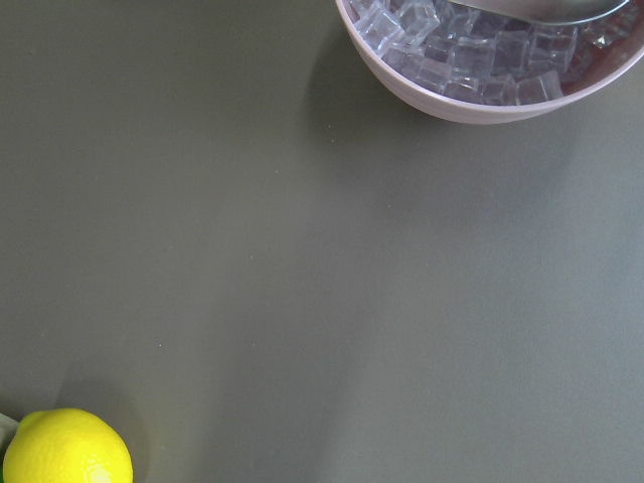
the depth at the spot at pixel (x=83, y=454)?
The depth is 29.6 cm.
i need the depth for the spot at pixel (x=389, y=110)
36.0 cm, roughly.
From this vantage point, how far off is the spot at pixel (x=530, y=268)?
Close to 33.9 cm.
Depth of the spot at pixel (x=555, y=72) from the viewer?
Around 28.9 cm.
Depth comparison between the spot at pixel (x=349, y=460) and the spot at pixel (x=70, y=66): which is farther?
The spot at pixel (x=70, y=66) is deeper.
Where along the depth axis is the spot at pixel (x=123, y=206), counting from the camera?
About 36.8 cm.
